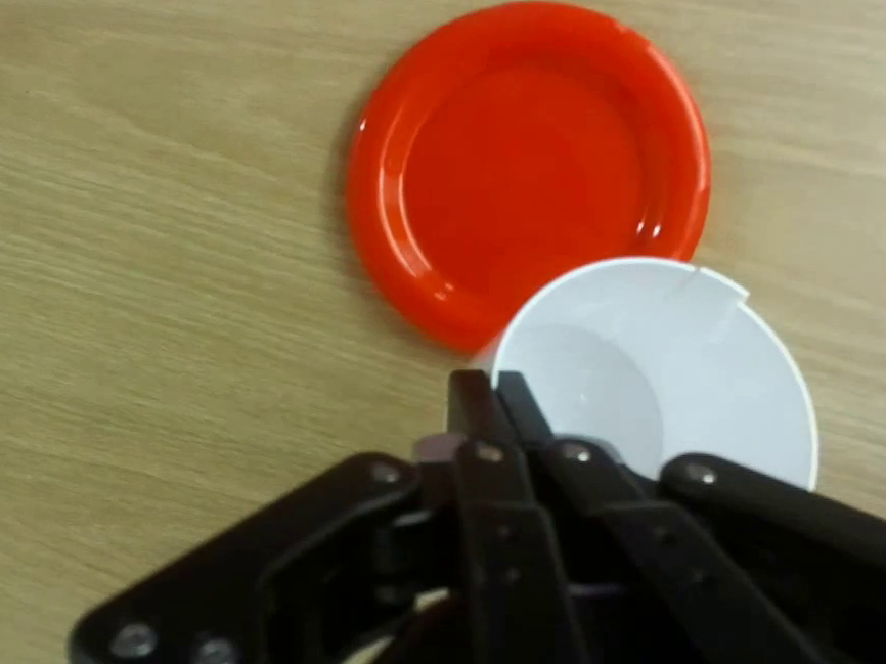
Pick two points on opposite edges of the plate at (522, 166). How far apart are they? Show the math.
Physical size ≈ 13.7 cm
Opposite edges: (350, 236), (687, 89)
Size in the image = √((687 − 350)² + (236 − 89)²) = 368 px
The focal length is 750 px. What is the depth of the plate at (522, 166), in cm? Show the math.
Distance = focal length × physical size / size in the image = 750 × 13.7 / 368 = 27.9 cm
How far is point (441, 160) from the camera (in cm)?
29.8
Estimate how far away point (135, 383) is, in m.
0.333
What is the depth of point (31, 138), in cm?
33.1
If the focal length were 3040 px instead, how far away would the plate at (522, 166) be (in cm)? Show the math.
Distance = focal length × physical size / size in the image = 3040 × 13.7 / 368 = 113.2 cm
